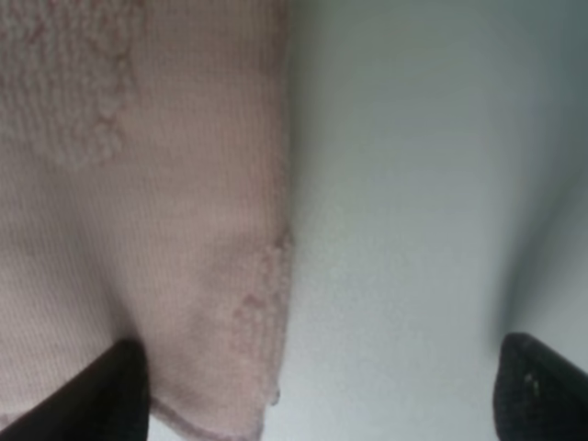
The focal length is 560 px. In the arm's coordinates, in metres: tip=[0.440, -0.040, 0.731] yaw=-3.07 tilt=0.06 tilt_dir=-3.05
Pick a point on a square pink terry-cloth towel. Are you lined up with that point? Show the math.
Square pink terry-cloth towel: at (143, 216)
Going straight down, the gripper lands at: (314, 360)
Offset right in the image ≈ -0.030 m
Offset up in the image ≈ 0.040 m
Image right, in the arm's axes = (cos(yaw), sin(yaw)) = (cos(-3.07), sin(-3.07)) = (-0.997, -0.072)
Image up, in the arm's axes = (-sin(yaw), cos(yaw)) = (0.072, -0.997)
Move = offset right * image right + offset up * image up = -0.030 * (-0.997, -0.072) + 0.040 * (0.072, -0.997) = (0.033, -0.038) m
Target = tip + move = (0.440, -0.040) + (0.033, -0.038) = (0.473, -0.078) m
Distance to move = sqrt(0.033^2 + (-0.038)^2) = 0.050 m
Lined up (within 0.02 m)? 0.050 >= 0.02, so no
